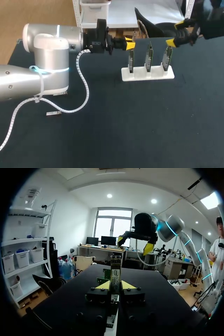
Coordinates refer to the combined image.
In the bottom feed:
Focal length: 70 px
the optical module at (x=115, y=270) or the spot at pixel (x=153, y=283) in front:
The optical module at (x=115, y=270)
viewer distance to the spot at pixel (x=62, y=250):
1934 millimeters
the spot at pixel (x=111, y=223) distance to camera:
3111 millimeters
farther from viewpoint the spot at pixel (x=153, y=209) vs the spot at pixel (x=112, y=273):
The spot at pixel (x=153, y=209)
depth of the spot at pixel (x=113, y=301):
107 millimeters
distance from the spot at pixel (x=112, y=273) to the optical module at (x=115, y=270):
8 millimeters
